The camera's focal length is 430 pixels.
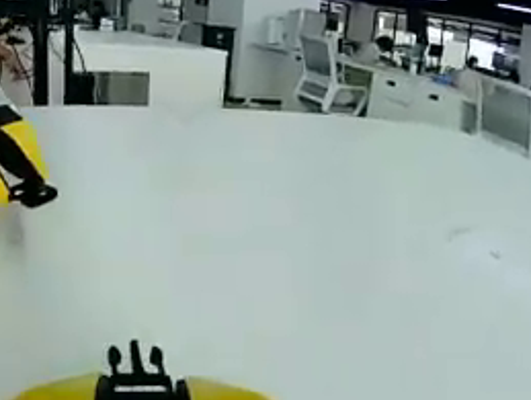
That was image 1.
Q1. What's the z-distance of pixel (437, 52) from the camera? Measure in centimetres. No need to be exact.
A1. Roughly 484 cm

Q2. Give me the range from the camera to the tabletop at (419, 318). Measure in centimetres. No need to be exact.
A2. Roughly 23 cm

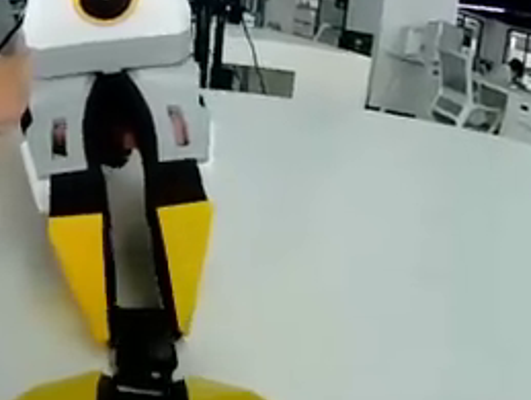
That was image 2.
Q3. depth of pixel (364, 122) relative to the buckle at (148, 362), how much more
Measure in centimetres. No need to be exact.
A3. Roughly 47 cm

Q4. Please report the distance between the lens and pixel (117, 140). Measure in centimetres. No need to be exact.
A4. Roughly 22 cm

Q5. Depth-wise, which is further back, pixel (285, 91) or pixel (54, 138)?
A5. Pixel (285, 91)

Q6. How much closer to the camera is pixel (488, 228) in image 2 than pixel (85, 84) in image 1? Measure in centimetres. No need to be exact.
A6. 154 cm

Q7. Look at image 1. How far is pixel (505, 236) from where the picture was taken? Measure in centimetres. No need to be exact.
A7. Roughly 37 cm

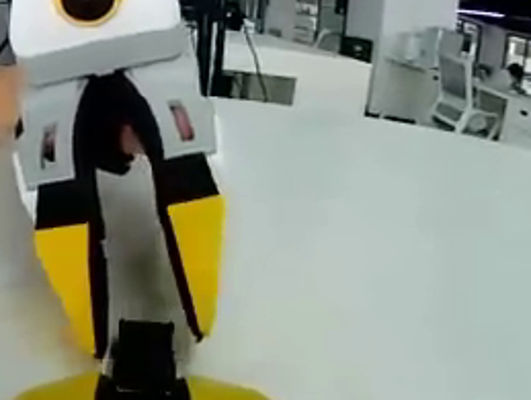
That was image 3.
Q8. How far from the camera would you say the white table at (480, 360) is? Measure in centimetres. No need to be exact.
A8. Roughly 18 cm

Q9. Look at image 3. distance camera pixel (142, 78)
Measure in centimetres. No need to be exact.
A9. Roughly 17 cm

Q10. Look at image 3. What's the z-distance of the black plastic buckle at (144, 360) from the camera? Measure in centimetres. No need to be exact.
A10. Roughly 13 cm

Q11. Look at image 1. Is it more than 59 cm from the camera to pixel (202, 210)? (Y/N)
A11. N

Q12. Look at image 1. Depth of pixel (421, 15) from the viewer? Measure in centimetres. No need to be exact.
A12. Roughly 498 cm

